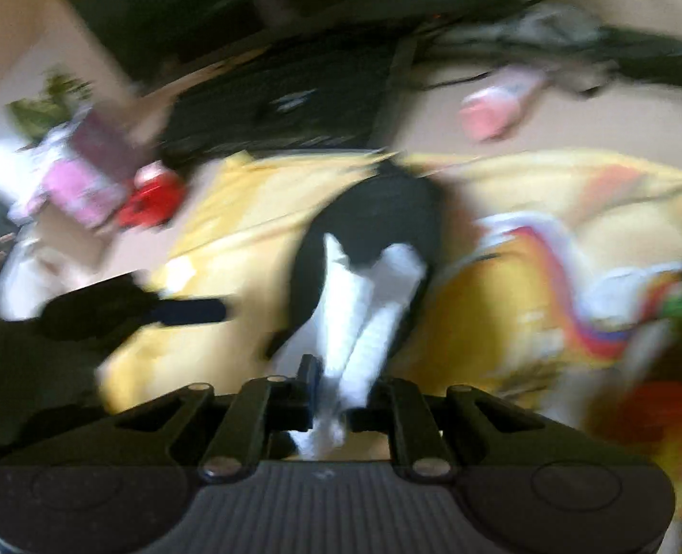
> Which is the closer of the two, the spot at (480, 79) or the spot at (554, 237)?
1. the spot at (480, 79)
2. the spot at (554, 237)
2.
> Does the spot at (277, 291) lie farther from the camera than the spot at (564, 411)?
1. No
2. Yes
2.
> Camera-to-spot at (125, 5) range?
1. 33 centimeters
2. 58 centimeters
1.
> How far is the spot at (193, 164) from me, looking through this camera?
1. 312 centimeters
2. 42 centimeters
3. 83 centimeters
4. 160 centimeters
2.
